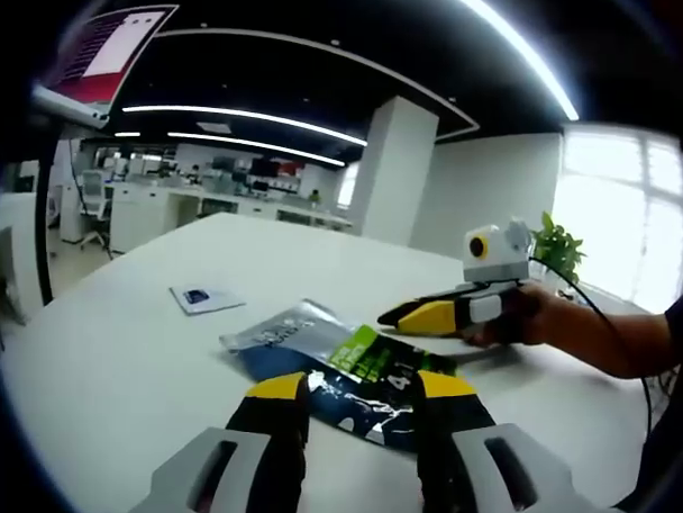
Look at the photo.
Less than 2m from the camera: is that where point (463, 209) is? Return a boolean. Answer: false
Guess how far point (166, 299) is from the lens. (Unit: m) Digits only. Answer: 0.174
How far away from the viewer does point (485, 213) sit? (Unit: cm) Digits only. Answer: 272.4
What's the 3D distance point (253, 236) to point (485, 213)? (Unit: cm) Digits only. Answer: 309.3
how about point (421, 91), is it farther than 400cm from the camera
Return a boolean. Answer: false
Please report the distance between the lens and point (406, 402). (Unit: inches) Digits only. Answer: 4.9
